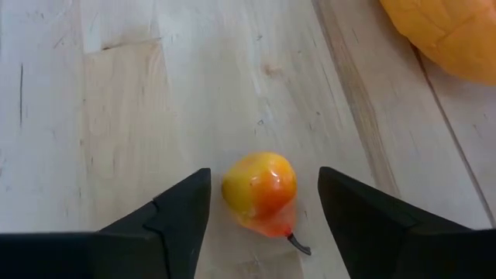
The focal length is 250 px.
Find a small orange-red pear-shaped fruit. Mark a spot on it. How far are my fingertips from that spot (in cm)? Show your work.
Where the fingertips would meet: at (271, 181), depth ≈ 10.9 cm
Small orange-red pear-shaped fruit: at (260, 190), depth ≈ 9.2 cm
Forward = object depth - fingertip depth = 9.2 - 10.9 = -1.7 cm
Right of the fingertips ≈ -0.6 cm
Down from the fingertips ≈ 0.0 cm
Distance = √(forward² + right² + down²) = √((-1.7)² + (-0.6)² + 0.0²) = 1.8 cm
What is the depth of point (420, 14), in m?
0.108
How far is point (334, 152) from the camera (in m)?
0.121
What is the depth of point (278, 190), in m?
0.093
